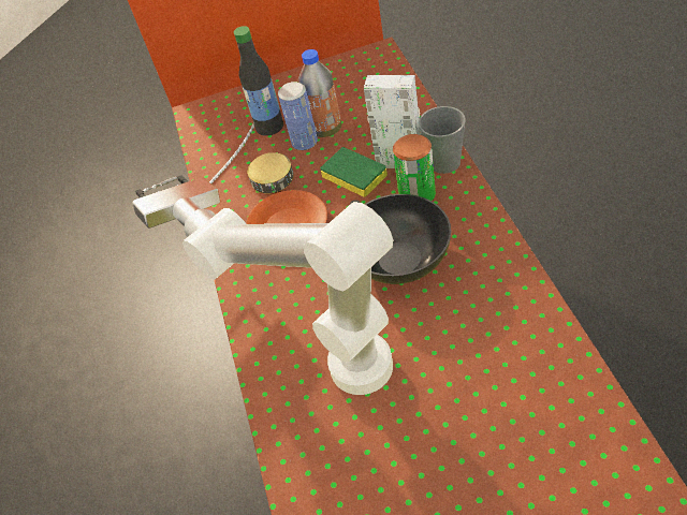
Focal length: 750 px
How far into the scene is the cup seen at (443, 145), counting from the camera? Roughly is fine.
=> The cup seen at (443, 145) sits about 4ft away.
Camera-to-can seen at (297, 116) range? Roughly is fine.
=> Maybe 5ft.
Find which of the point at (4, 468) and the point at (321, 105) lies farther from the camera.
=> The point at (4, 468) sits farther back.
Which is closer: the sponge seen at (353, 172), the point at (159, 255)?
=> The sponge seen at (353, 172), by the look of it.
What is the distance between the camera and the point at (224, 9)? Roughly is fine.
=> Roughly 5ft.
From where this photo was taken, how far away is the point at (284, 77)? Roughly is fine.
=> Its depth is about 5ft.
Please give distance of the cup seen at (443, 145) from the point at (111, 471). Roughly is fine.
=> I get 4ft.
